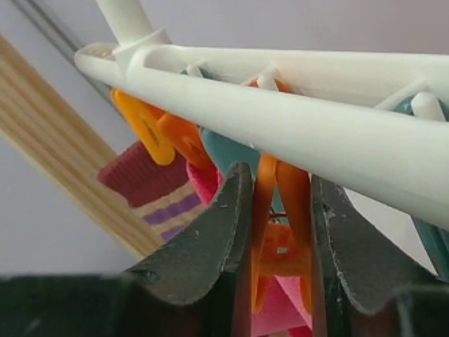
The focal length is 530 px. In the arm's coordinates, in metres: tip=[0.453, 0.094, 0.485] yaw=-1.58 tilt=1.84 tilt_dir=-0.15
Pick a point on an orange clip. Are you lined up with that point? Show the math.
Orange clip: pixel (295, 196)
Where the gripper would land if it went straight down: (286, 175)
Error right in the picture ≈ 0.006 m
Error up in the picture ≈ -0.020 m
Picture right, in the arm's axes = (cos(yaw), sin(yaw)) = (cos(-1.58), sin(-1.58)) = (-0.009, -1.000)
Picture up, in the arm's axes = (-sin(yaw), cos(yaw)) = (1.000, -0.009)
Move = error right × picture right + error up × picture up = 0.006 × (-0.009, -1.000) + (-0.020) × (1.000, -0.009) = (-0.020, -0.006) m
Target = tip + move = (0.453, 0.094) + (-0.020, -0.006) = (0.433, 0.088) m
Length of the move = √((-0.020)² + (-0.006)²) = 0.021 m
Lined up (within 0.02 m)? 0.021 ≥ 0.02, so no
